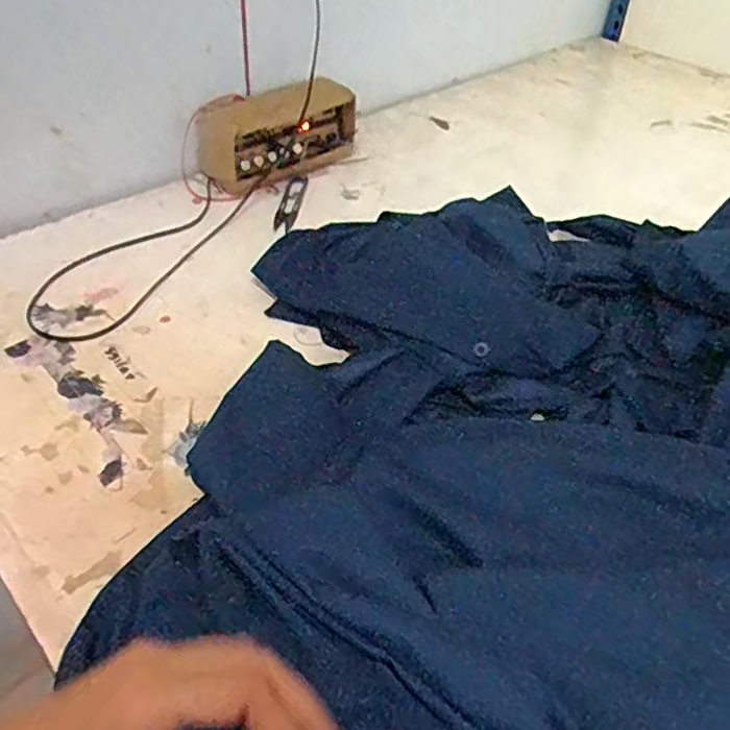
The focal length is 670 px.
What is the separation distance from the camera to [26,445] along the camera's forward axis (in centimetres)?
50.4

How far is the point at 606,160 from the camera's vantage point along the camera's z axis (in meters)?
0.859

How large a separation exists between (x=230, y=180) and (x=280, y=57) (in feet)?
0.540

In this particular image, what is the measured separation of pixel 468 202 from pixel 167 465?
374 millimetres

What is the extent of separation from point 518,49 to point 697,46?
288 millimetres

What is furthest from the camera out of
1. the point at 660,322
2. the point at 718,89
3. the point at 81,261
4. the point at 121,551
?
the point at 718,89

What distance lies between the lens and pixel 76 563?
16.98 inches

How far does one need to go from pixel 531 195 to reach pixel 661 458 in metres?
0.429

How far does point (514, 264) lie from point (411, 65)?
0.520 meters

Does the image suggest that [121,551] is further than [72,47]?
No

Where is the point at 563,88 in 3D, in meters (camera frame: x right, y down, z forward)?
(0.301, -0.419, 1.016)

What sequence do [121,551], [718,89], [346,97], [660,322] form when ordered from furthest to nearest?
1. [718,89]
2. [346,97]
3. [660,322]
4. [121,551]

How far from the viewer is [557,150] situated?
0.875 meters

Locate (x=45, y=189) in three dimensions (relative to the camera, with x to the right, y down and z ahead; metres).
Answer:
(-0.336, -0.185, 0.705)

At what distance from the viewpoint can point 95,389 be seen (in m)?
0.539

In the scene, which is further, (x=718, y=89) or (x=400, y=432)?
(x=718, y=89)

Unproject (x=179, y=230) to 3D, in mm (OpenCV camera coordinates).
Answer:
(-191, -138, 693)

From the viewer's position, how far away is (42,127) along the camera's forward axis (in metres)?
0.628

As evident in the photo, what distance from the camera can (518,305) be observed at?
0.566 metres

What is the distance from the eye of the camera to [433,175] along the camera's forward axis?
0.818 m

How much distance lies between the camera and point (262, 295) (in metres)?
0.619

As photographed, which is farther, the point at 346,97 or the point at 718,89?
the point at 718,89

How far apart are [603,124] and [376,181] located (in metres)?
0.358
